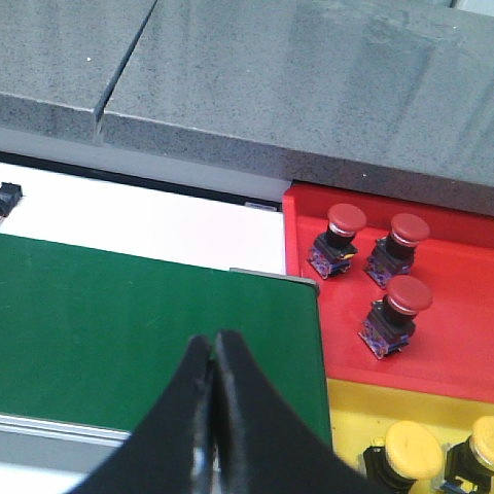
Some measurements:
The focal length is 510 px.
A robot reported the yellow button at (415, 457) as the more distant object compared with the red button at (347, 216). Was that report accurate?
No.
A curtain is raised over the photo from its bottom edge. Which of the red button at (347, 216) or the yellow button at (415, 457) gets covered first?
The yellow button.
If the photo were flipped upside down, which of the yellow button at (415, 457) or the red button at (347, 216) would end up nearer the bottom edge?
The red button.
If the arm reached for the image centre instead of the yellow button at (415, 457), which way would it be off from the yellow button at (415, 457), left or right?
Left.
